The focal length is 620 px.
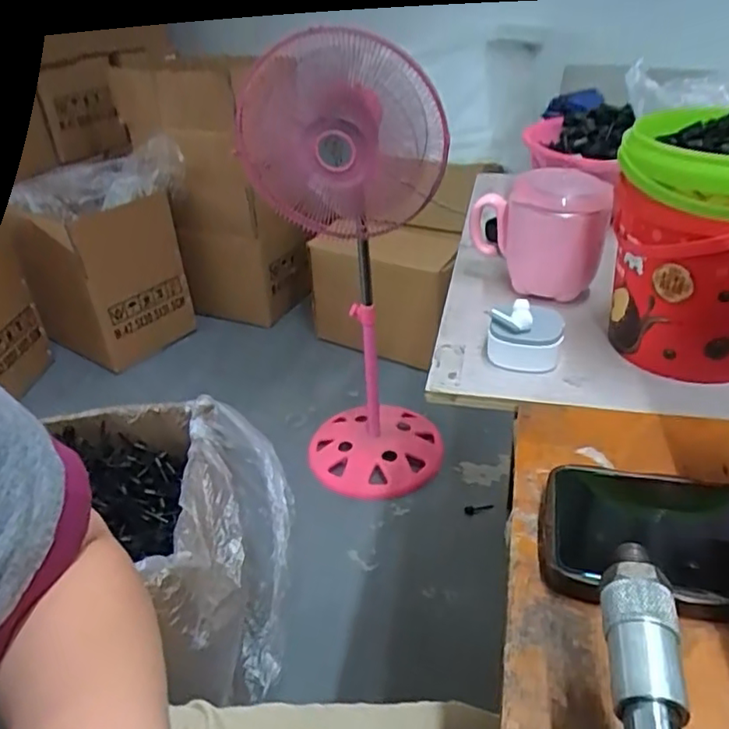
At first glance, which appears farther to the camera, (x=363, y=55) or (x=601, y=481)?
(x=363, y=55)

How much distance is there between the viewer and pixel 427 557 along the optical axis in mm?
1196

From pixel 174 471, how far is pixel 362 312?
1.663ft

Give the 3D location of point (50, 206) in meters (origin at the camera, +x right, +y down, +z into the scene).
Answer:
(-0.936, -0.470, 1.859)

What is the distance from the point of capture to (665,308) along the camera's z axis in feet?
1.34

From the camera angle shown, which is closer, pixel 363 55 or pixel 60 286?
pixel 363 55

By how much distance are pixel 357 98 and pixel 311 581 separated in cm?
87.5

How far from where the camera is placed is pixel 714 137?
1.288 ft

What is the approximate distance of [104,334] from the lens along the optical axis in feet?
5.85

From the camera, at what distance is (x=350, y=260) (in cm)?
155.1

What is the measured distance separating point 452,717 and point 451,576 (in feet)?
2.41

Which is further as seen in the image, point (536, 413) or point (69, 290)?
point (69, 290)

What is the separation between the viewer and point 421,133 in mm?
997

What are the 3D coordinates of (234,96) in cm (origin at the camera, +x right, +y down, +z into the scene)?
(-33.7, -69.2, 161.0)

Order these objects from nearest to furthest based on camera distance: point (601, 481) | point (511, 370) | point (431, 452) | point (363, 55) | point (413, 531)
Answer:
point (511, 370)
point (601, 481)
point (363, 55)
point (413, 531)
point (431, 452)

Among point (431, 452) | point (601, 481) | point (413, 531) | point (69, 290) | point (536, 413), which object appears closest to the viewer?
point (536, 413)

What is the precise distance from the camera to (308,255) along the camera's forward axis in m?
1.76

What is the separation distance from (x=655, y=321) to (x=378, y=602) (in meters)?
0.89

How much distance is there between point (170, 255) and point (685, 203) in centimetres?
171.8

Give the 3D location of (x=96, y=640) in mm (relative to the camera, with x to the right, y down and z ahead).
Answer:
(-108, 111, 251)

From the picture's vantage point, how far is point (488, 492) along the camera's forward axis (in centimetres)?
130.5

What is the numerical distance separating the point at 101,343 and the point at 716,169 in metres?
1.68

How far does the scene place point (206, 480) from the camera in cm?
77.5
